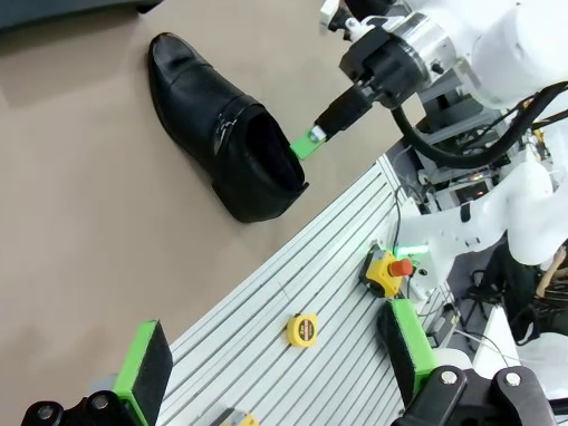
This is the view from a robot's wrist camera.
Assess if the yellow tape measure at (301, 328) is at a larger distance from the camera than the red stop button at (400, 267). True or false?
False.
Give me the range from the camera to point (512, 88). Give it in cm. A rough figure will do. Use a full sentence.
From the viewpoint of this photo, point (512, 88) is 41 cm away.
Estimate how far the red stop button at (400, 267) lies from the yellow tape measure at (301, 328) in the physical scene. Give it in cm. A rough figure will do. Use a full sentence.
The distance from the yellow tape measure at (301, 328) to the red stop button at (400, 267) is 26 cm.
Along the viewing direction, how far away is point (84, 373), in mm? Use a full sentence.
The distance between the lens and point (84, 373) is 344 mm.
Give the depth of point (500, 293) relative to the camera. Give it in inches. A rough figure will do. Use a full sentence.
The z-distance from the camera to point (500, 293) is 105 in.
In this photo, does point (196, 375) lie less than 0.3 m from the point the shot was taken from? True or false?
False.
